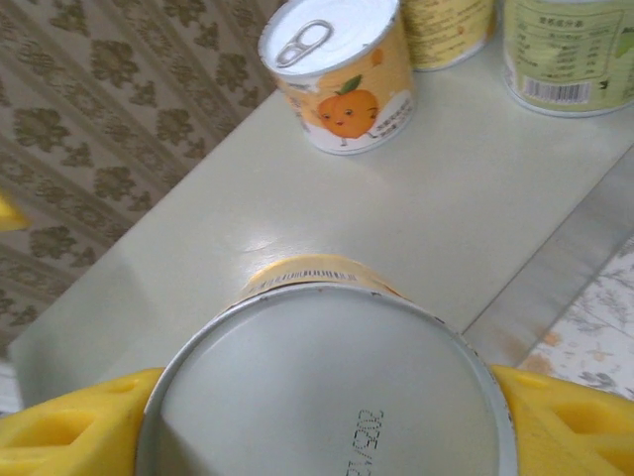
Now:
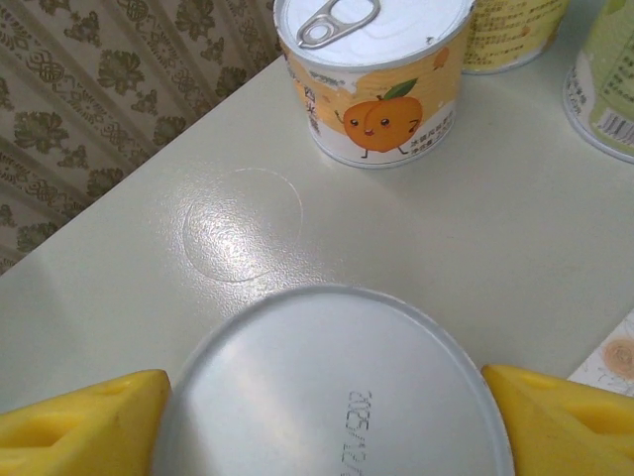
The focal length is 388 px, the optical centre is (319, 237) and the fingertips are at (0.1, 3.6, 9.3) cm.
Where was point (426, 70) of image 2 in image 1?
[367, 67]
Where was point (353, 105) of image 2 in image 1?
[320, 102]
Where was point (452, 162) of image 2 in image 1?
[414, 139]
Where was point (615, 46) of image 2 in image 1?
[513, 27]
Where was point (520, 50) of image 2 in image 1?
[463, 45]
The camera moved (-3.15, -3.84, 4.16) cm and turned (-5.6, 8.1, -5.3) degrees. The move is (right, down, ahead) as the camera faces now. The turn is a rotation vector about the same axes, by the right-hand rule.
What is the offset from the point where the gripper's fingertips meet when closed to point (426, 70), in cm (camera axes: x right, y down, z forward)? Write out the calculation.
In image 1: (367, 67)
Lens distortion: small
Corrected for the turn = (367, 67) rotated by (5.6, -8.1, 5.3) degrees = (331, 25)
Parallax in x = 331 - 426 = -95 px
Pixels from centre = 331 - 319 = 12 px
Depth = (focal length * move right - pixels from centre * move ahead) / parallax = (388 * (-3.15) - 12 * 4.16) / (-95) = (-1222.2 - 49.92) / (-95) = -1272.12 / (-95) = 13.4 cm
Right of the camera = (x - centre x) * depth / focal length = (426 - 319) * 13.4 / 388 = 3.7 cm
Down from the camera = (y - centre y) * depth / focal length = (70 - 237) * 13.4 / 388 = -5.8 cm
From the fingertips = (right, down, depth) - fingertips = (3.7, -5.8, 13.4) - (0.1, 3.6, 9.3) = (3.6, -9.4, 4.1) cm
Is that point where the fingertips would close? no
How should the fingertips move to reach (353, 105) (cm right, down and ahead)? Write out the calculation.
In image 1: (320, 102)
Lens distortion: small
Corrected for the turn = (320, 102) rotated by (5.6, -8.1, 5.3) degrees = (279, 55)
Parallax in x = 279 - 353 = -74 px
Pixels from centre = 279 - 319 = -40 px
Depth = (focal length * move right - pixels from centre * move ahead) / parallax = (388 * (-3.15) - (-40) * 4.16) / (-74) = (-1222.2 - (-166.4)) / (-74) = -1055.8 / (-74) = 14.3 cm
Right of the camera = (x - centre x) * depth / focal length = (353 - 319) * 14.3 / 388 = 1.3 cm
Down from the camera = (y - centre y) * depth / focal length = (105 - 237) * 14.3 / 388 = -4.9 cm
From the fingertips = (right, down, depth) - fingertips = (1.3, -4.9, 14.3) - (0.1, 3.6, 9.3) = (1.2, -8.5, 5.0) cm
Is that point where the fingertips would close? no
